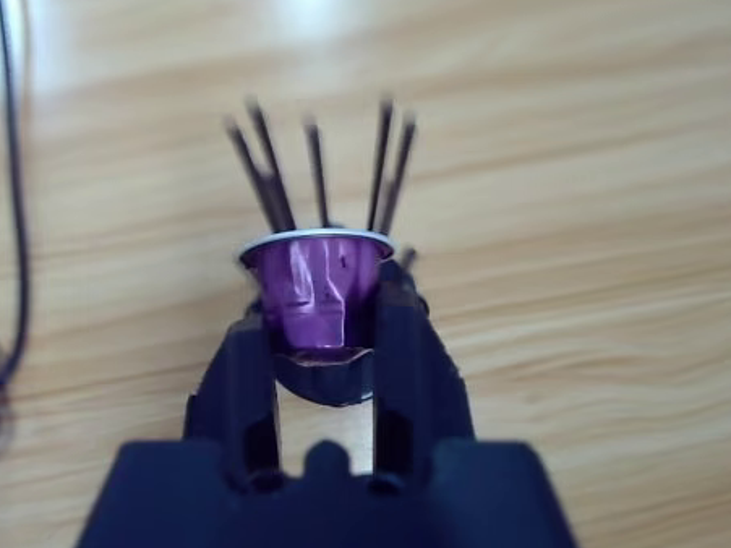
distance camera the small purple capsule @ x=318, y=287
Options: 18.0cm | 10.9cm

10.9cm

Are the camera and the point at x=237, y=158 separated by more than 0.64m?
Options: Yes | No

No

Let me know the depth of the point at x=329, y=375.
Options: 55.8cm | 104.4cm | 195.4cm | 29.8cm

29.8cm

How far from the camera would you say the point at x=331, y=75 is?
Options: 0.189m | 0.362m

0.362m

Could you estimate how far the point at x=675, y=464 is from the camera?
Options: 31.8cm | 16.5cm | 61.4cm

31.8cm

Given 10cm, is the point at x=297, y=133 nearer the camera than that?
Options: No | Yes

No

